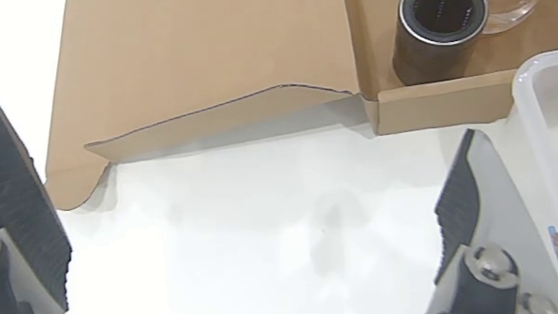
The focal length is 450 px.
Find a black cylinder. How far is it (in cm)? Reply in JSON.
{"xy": [443, 11], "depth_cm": 28.4}
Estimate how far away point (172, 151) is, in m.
0.361
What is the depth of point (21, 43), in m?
0.451
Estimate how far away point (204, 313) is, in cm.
30.9
